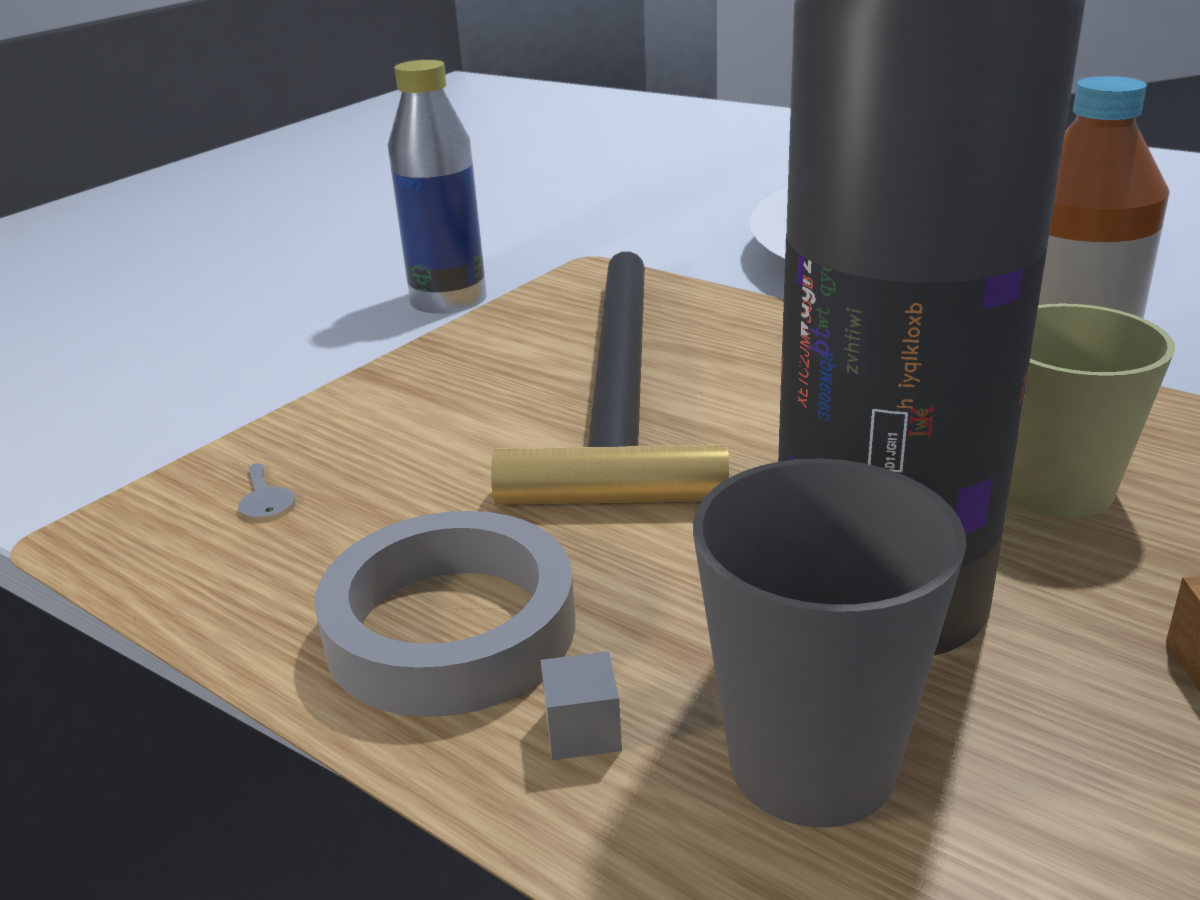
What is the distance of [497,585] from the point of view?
49.4 centimetres

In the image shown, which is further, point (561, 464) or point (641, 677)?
point (561, 464)

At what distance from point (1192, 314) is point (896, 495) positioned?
1.413 ft

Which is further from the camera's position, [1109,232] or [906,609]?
[1109,232]

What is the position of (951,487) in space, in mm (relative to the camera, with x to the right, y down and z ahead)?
(123, 13, 402)

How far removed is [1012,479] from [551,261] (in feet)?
1.33

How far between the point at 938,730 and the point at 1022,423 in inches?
6.27

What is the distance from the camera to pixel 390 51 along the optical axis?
1.30 metres

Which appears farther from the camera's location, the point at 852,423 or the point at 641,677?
the point at 641,677

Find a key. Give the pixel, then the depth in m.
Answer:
(265, 499), 0.558 m

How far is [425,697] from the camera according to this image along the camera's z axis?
422 mm

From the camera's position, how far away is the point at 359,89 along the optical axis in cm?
127.3

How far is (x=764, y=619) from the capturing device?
1.065 feet

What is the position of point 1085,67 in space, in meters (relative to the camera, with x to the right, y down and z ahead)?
(1.614, -1.271, 3.812)

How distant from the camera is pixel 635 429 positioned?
568mm

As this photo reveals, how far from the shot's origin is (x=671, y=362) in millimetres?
673

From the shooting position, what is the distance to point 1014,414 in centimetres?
40.4

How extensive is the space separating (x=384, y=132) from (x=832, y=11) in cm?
88.9
